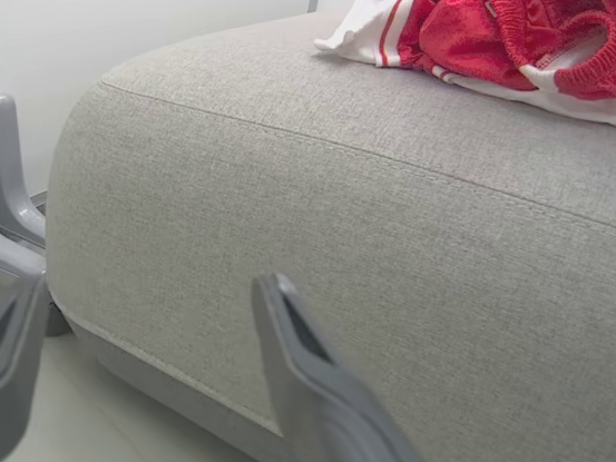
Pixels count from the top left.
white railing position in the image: No white railing visible
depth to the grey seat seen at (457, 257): 33.0 centimeters
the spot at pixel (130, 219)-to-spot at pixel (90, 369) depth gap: 18.0 centimeters
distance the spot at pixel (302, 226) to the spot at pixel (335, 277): 3.8 centimeters
